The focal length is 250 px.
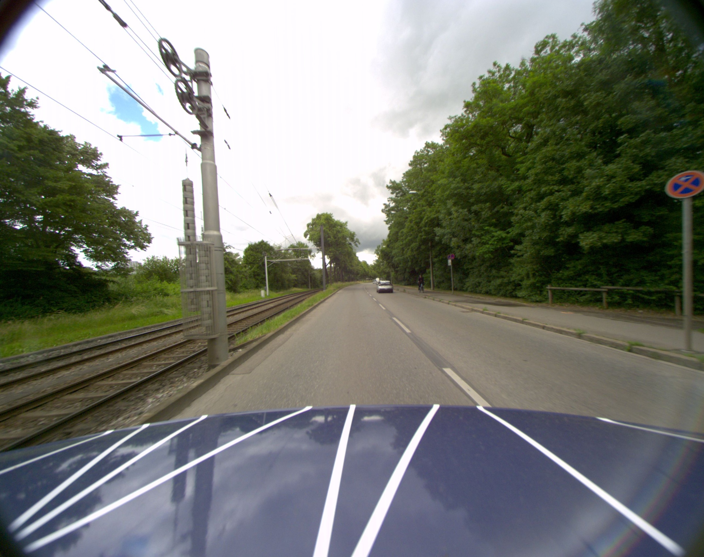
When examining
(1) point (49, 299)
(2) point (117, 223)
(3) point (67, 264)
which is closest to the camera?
(1) point (49, 299)

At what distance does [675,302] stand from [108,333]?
75.1 ft

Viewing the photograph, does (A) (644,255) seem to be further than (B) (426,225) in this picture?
No

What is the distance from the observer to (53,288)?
1554 cm

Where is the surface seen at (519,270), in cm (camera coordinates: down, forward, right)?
(-54, 1213, 815)

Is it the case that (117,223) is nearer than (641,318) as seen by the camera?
No

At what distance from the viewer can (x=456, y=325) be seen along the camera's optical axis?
30.2 feet

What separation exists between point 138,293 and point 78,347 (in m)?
13.5

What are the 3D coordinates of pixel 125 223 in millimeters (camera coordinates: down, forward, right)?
(-4091, 17571, -16189)

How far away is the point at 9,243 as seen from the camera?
1321 cm

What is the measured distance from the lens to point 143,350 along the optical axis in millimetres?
9335

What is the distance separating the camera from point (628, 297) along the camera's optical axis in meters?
8.82

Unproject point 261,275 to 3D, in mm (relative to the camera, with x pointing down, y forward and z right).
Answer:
(-1096, 50269, -18666)

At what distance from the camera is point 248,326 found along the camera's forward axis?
1312 cm

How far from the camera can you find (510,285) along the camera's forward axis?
43.6 ft

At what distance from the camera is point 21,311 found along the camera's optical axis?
13448 millimetres

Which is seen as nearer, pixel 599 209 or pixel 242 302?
pixel 599 209

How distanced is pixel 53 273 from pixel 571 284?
95.0 feet

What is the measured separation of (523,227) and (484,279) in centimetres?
590

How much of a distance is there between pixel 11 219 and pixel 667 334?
26370 millimetres

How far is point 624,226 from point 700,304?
3.42 m

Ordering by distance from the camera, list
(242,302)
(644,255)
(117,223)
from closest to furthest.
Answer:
(644,255) < (117,223) < (242,302)

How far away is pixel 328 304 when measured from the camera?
1806 centimetres
